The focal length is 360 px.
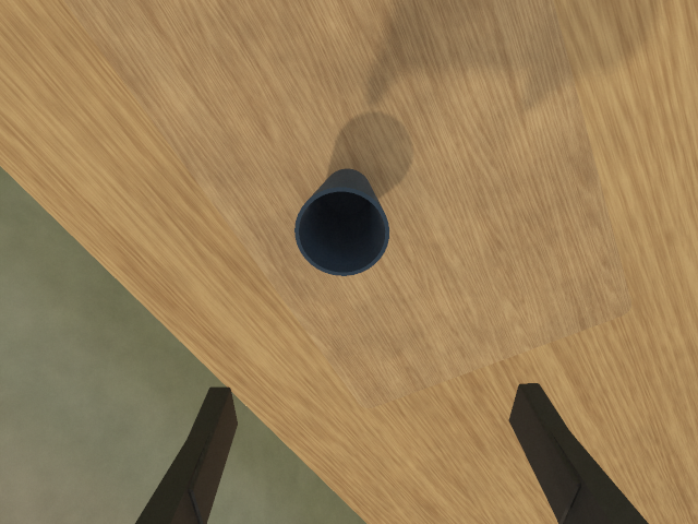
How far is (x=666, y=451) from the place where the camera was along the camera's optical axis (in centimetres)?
49.9

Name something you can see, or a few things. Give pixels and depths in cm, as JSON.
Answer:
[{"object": "cup", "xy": [343, 225], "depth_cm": 33.7}]

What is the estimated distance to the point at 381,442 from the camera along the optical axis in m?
0.510

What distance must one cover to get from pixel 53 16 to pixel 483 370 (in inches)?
21.59

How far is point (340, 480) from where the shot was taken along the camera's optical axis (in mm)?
550

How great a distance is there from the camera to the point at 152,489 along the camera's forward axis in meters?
0.563

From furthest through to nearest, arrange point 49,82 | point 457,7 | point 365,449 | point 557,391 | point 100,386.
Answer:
point 100,386 → point 365,449 → point 557,391 → point 49,82 → point 457,7

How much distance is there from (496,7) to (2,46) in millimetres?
411

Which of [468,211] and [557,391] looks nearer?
[468,211]

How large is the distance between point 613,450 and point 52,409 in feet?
2.552

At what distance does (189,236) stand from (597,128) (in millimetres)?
402

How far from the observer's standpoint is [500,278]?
38.9 cm

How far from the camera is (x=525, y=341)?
0.424m

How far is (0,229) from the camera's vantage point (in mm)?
555

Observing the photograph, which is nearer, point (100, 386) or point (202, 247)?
point (202, 247)

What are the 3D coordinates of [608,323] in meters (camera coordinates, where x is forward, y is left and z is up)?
(0.411, -0.294, -0.070)

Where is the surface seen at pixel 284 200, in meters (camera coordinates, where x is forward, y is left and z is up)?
(0.358, 0.064, 0.061)

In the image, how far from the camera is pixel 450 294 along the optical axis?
0.399 metres
